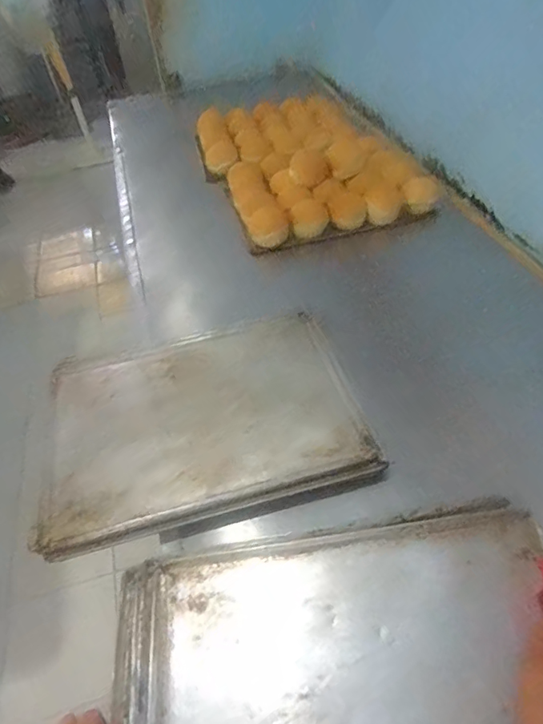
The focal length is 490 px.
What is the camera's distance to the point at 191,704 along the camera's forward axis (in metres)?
0.477

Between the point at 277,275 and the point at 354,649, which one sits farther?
the point at 277,275

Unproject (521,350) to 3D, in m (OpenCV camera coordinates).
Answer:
(0.501, -0.023, 0.976)

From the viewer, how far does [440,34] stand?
1.261 m

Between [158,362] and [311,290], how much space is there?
462 millimetres

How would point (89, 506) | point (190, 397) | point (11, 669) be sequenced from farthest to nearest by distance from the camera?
point (11, 669) → point (190, 397) → point (89, 506)

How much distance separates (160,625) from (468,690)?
31.7 cm

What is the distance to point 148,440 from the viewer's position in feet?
2.323

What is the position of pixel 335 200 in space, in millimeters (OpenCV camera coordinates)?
(144, -365, 1103)

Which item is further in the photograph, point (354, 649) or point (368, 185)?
point (368, 185)

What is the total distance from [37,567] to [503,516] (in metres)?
1.458

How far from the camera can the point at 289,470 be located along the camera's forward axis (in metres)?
0.661

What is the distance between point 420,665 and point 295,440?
303 millimetres

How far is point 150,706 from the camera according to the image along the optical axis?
476 millimetres

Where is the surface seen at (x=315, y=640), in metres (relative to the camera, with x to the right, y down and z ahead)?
(0.047, 0.293, 0.512)

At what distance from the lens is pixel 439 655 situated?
489mm

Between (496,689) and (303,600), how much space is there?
0.655ft

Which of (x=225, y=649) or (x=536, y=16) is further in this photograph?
(x=536, y=16)

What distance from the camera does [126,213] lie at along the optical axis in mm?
1236

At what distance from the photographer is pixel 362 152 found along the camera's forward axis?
121.5 cm

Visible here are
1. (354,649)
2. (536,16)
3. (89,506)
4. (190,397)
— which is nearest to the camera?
(354,649)

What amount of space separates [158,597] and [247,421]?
26.3cm

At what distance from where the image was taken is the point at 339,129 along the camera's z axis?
51.66 inches
